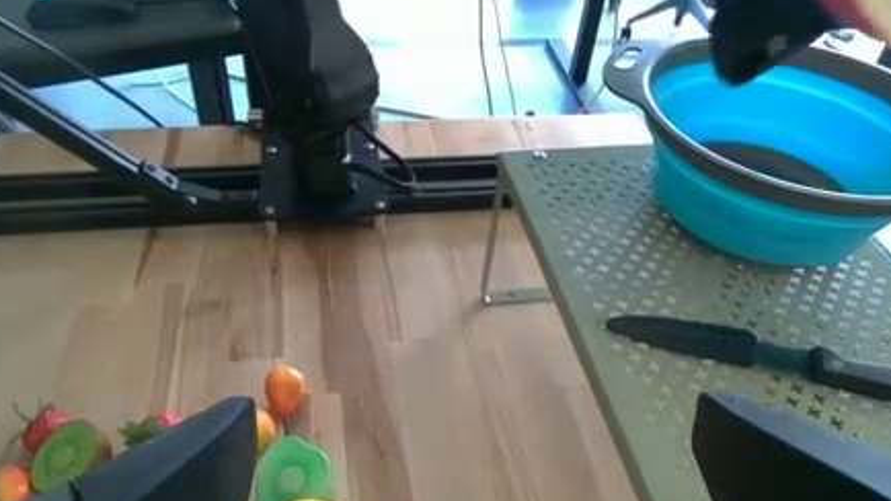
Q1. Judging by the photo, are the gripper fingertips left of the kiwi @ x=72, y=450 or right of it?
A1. Right.

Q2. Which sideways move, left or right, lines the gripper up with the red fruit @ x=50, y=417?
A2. Left.

